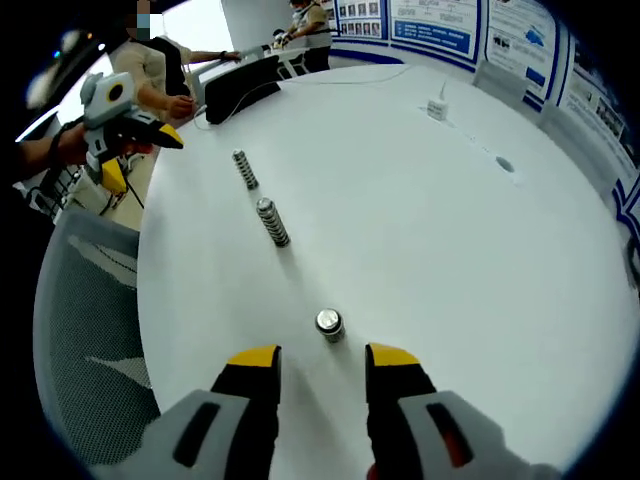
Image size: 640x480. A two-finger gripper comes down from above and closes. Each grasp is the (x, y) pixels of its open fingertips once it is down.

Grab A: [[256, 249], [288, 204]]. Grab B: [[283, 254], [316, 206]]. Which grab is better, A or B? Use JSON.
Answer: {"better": "A", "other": "misses"}

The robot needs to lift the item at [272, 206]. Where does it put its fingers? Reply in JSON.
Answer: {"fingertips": [[259, 231], [290, 220]]}

